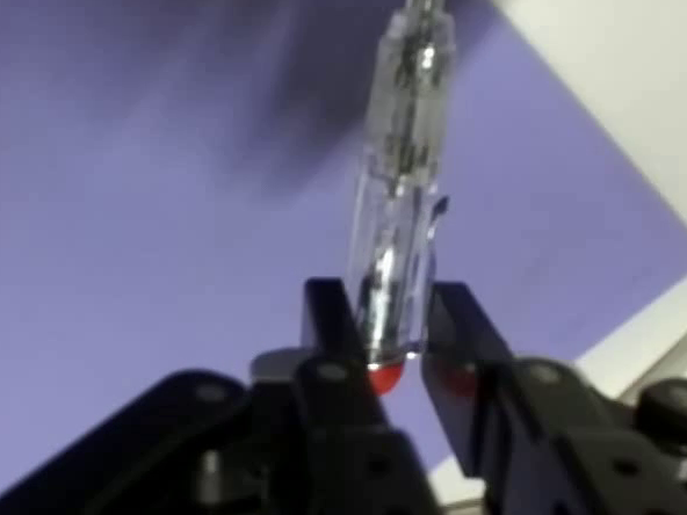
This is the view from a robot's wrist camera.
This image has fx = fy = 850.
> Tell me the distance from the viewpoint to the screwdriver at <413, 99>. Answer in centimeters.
roughly 15.7 centimeters
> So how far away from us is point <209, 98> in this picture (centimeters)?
roughly 21.1 centimeters
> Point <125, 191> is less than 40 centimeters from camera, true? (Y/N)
Y
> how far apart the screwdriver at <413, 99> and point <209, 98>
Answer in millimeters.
roughly 72 millimeters
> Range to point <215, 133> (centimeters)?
roughly 21.6 centimeters
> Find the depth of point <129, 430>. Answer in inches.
roughly 4.3 inches
